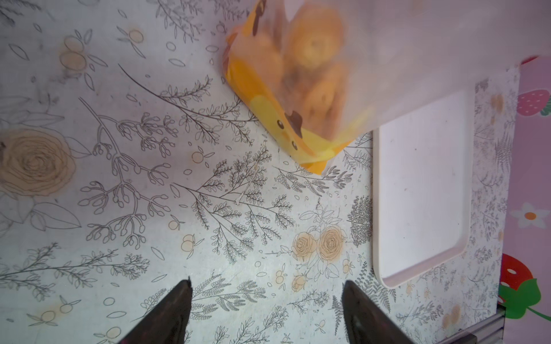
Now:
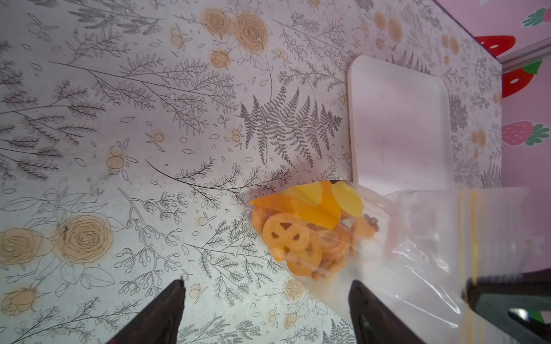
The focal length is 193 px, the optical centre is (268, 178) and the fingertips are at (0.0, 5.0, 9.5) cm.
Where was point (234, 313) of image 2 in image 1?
[236, 271]
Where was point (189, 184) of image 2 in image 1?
[179, 107]
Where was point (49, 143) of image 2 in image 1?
out of view
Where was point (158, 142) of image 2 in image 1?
[136, 42]
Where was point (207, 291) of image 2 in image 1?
[203, 244]
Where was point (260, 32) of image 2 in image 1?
out of view
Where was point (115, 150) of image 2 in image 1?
[72, 42]
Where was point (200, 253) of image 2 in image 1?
[195, 197]
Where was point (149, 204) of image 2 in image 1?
[126, 126]
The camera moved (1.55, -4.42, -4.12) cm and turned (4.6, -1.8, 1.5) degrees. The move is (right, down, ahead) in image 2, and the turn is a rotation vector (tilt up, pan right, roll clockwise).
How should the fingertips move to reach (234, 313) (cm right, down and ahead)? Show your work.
Match in image 1: (236, 271)
Lens distortion: small, but non-square pixels can throw off triangulation
Depth ≈ 21.4 cm
Right of the camera ≈ -3.8 cm
Down from the camera ≈ 14.0 cm
From the fingertips = (right, down, depth) - fingertips = (-3.8, 14.0, 21.4) - (0.0, 5.0, 9.5) = (-3.8, 9.0, 11.9) cm
Is that point where the fingertips would close? no
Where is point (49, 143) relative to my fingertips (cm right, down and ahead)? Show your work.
Match in image 1: out of view, so can't triangulate
Depth ≈ 15.8 cm
Right of the camera ≈ -18.1 cm
Down from the camera ≈ -2.8 cm
From the fingertips = (right, down, depth) - fingertips = (-18.1, -2.8, 15.8) - (0.0, 5.0, 9.5) = (-18.1, -7.8, 6.3) cm
Is that point where the fingertips would close? no
